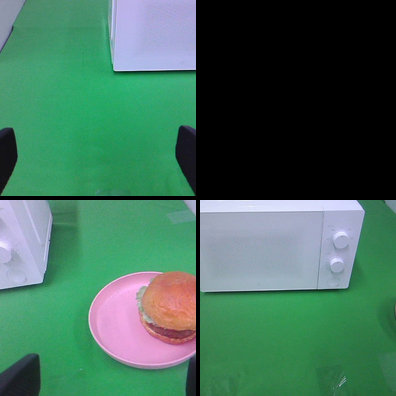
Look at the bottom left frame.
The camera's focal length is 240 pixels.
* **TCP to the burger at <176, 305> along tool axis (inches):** 7.8
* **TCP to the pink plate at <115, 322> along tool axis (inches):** 11.7
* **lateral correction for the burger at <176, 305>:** right
